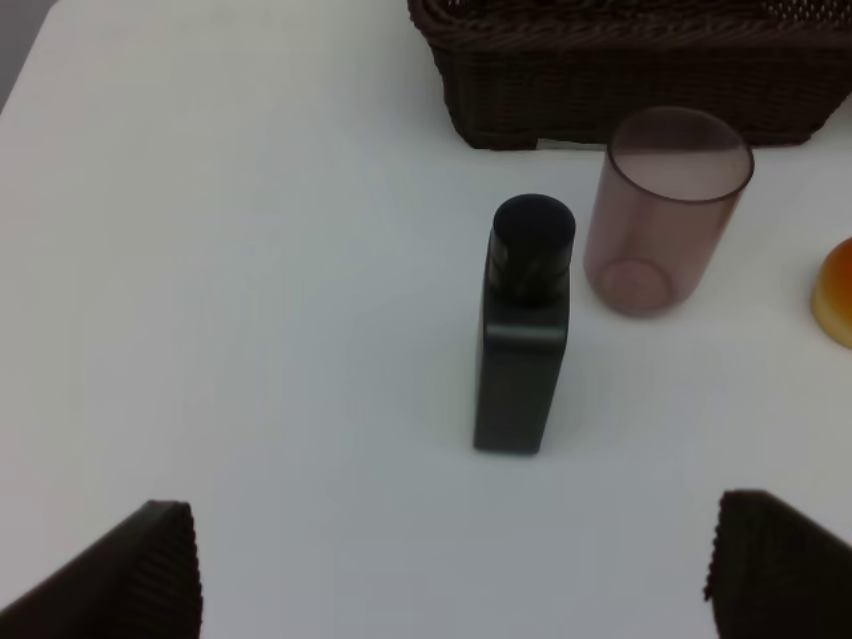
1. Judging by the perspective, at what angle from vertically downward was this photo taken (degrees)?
~37°.
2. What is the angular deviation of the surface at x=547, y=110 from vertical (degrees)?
~10°.
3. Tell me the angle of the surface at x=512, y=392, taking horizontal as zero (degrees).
~89°.
